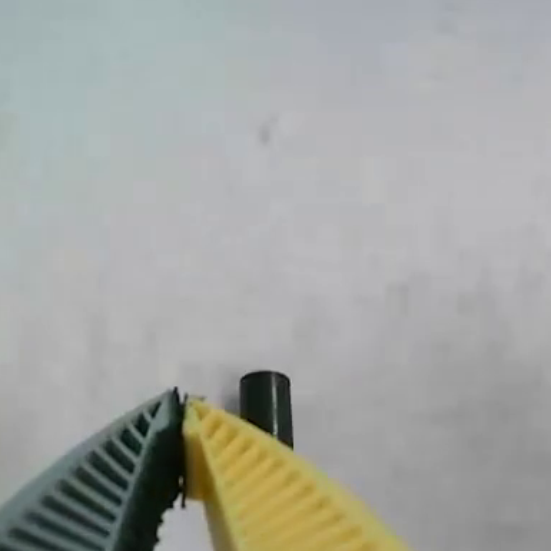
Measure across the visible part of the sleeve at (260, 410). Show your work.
Real span ~ 1.8 cm
Endpoints: (239, 410), (291, 410)
Span in the image = 291 - 239 = 52 px
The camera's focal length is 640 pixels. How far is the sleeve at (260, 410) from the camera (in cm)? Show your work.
Distance from the camera = focal length * real span / span in the image = 640 * 1.8 / 52 = 22.2 cm
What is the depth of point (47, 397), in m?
0.239
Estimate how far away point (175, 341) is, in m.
0.252
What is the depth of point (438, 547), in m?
0.211
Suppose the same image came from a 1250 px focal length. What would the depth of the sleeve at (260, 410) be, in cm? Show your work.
Distance from the camera = focal length * real span / span in the image = 1250 * 1.8 / 52 = 43.3 cm
